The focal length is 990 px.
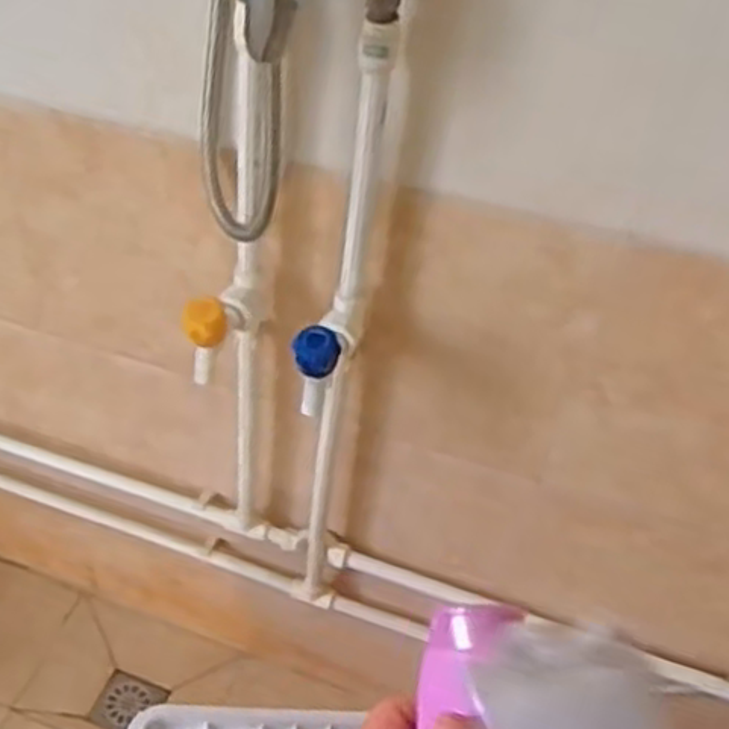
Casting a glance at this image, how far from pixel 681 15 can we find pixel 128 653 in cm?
124.5

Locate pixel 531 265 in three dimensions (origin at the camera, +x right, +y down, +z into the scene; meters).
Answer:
(0.134, -0.075, 0.921)

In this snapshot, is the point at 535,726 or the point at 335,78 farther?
the point at 335,78

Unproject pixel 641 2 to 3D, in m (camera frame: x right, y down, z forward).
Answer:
(0.177, -0.234, 0.788)

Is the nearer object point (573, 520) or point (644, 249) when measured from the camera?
point (644, 249)

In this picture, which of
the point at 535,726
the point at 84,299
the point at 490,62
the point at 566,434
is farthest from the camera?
the point at 84,299

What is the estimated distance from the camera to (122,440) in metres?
1.323

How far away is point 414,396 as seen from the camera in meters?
1.102

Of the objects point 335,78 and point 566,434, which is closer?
point 335,78

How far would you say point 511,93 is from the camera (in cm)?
84.3

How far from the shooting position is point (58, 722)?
147.0 centimetres

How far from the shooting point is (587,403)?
971 mm

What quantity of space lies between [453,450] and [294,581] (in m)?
0.302

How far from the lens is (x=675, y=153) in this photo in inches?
33.43

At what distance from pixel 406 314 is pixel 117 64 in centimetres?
35.8

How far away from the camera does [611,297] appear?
91.8 cm

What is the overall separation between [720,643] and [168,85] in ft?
2.844

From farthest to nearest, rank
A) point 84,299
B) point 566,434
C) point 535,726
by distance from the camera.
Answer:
1. point 84,299
2. point 566,434
3. point 535,726

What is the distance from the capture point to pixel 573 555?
114.3 cm

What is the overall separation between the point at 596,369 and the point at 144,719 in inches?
21.73

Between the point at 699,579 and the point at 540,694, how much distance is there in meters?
0.949

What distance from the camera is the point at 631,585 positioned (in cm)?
116.6

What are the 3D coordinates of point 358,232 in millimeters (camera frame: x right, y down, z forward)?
(-11, -109, 925)
